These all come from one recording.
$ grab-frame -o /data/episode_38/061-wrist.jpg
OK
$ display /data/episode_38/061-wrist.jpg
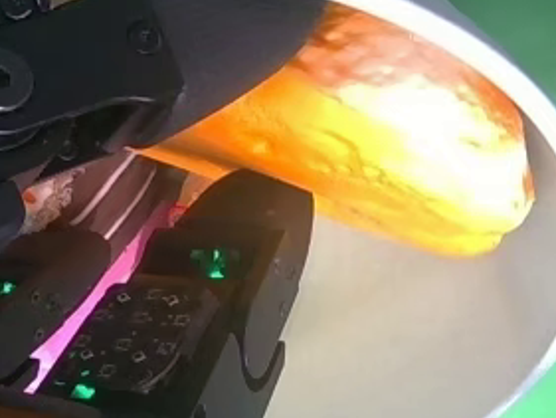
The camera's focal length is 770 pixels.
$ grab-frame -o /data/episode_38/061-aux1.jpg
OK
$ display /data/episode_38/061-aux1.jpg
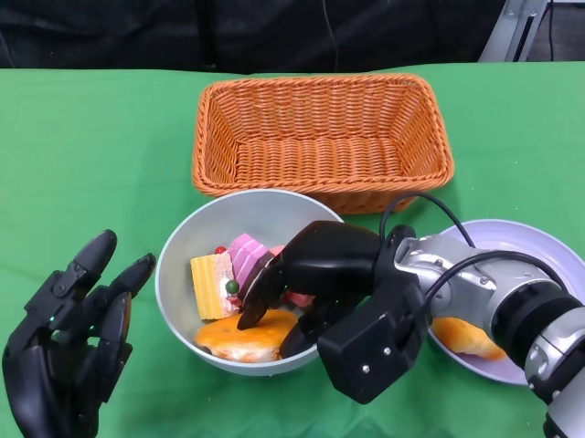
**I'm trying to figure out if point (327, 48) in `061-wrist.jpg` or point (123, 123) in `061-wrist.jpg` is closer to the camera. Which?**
Point (123, 123) in `061-wrist.jpg`

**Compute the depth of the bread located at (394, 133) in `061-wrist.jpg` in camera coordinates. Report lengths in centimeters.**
Around 14.5 cm

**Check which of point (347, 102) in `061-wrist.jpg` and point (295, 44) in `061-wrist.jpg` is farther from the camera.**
Point (347, 102) in `061-wrist.jpg`

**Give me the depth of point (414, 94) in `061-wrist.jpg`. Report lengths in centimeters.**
Around 14.2 cm

